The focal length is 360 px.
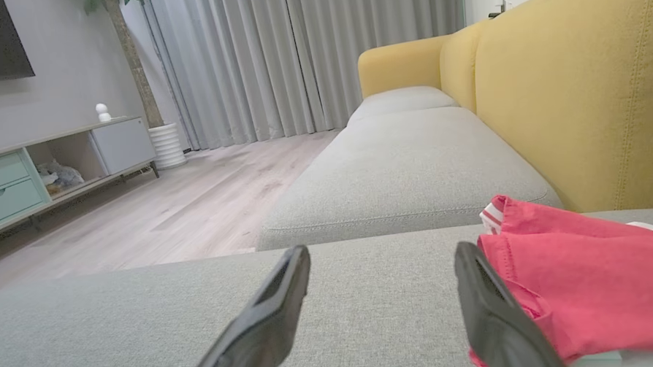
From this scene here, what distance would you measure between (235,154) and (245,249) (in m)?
2.160

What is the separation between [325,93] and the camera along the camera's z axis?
144.91 inches

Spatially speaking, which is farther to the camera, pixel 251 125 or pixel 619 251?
pixel 251 125

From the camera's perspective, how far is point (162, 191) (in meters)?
2.626

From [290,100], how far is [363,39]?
35.94 inches

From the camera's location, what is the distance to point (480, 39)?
1.440 m

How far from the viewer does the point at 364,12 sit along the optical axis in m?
3.407

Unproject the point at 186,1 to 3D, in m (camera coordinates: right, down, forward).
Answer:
(-1.270, -1.664, 3.700)

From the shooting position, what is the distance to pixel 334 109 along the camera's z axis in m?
3.709

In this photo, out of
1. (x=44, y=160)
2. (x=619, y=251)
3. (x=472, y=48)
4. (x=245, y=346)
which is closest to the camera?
(x=245, y=346)

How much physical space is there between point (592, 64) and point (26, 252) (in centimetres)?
244.1

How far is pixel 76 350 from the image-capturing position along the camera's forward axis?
0.334m

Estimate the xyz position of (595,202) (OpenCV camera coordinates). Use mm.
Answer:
(439, 27, 533)

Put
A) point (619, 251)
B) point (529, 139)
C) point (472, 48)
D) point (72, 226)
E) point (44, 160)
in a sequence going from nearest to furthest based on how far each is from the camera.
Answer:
point (619, 251), point (529, 139), point (472, 48), point (72, 226), point (44, 160)

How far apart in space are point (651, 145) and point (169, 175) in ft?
10.286

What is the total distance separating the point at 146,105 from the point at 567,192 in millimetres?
3386

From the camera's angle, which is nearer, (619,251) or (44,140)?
(619,251)

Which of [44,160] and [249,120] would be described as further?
[249,120]

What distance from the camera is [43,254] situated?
1864mm

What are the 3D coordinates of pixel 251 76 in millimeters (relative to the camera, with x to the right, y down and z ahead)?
(-712, -1027, 3782)

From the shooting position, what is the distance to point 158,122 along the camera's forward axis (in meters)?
3.380

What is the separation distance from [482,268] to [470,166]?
0.637 metres

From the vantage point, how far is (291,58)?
143.90 inches
